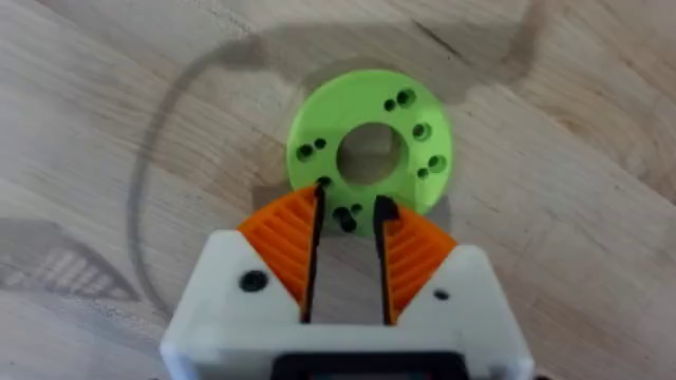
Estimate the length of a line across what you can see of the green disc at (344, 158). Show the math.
Real size ≈ 8.7 cm
Opposite edges: (290, 180), (447, 119)
Apparent size = √((447 - 290)² + (180 - 119)²) = 168 px
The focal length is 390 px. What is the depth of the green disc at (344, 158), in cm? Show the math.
Depth = focal length · real size / apparent size = 390 · 8.7 / 168 = 20.2 cm
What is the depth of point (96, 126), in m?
0.20
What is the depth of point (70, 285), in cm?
22.3
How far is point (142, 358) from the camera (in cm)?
24.0
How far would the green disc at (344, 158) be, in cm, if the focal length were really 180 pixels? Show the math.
Depth = focal length · real size / apparent size = 180 · 8.7 / 168 = 9.3 cm
